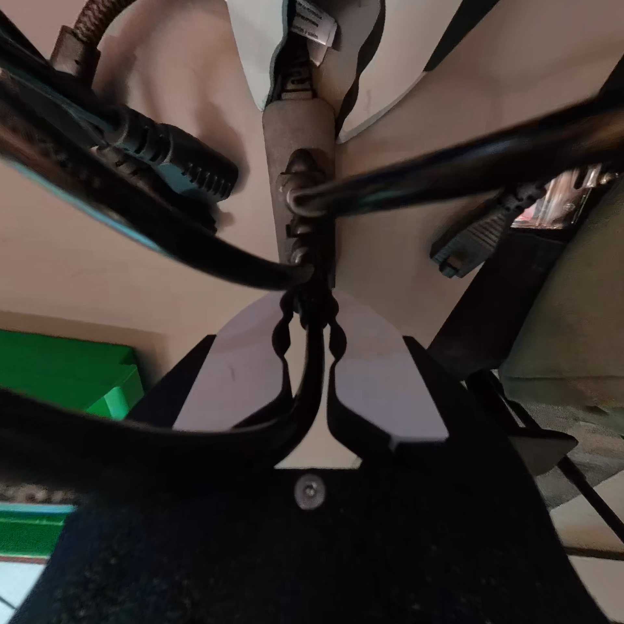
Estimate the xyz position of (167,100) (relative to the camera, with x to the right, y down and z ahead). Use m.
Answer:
(-0.083, -0.121, 0.150)

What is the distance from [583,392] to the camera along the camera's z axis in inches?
8.96

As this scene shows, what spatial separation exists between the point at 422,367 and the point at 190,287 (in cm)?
19.4

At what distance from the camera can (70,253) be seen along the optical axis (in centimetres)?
20.0

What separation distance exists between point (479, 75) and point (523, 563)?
207 mm

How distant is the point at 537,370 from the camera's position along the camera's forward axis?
0.244 meters

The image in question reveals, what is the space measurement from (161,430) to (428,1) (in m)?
0.150

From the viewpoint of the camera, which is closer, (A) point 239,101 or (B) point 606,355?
(A) point 239,101

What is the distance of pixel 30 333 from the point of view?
0.785 ft

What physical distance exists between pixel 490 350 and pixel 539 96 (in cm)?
22.2

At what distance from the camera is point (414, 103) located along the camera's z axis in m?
0.151

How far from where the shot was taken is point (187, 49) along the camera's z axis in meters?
0.139

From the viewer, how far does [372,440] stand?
0.216ft

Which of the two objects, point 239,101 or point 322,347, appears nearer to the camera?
point 322,347

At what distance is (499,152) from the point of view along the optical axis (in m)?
0.036

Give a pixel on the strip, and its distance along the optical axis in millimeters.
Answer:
(297, 135), 138 millimeters

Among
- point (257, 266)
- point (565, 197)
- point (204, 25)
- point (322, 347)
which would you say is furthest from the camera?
point (565, 197)

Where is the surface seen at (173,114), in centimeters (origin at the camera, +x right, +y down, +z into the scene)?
(-8.1, -11.6, 15.4)

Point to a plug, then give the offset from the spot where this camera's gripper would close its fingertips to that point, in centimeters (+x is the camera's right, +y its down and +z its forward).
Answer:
(309,297), offset (-0.1, 0.4, -2.3)
